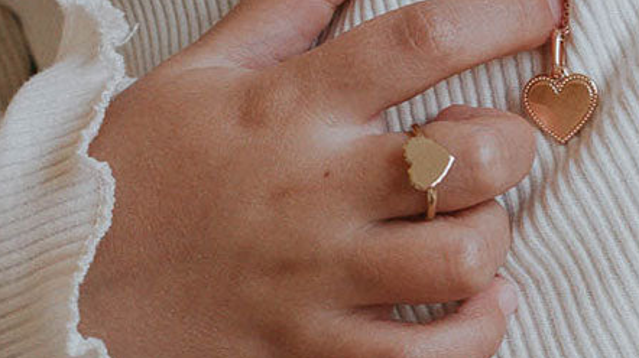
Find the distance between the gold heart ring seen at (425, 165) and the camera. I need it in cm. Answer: Approx. 34.6 cm
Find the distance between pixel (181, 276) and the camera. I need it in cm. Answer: Approx. 36.7 cm
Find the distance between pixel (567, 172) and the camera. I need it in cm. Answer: Approx. 35.8 cm
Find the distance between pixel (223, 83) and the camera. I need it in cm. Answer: Approx. 36.7 cm
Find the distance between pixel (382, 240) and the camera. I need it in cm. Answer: Approx. 35.4 cm
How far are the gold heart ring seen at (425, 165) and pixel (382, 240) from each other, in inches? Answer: Approx. 0.6 in
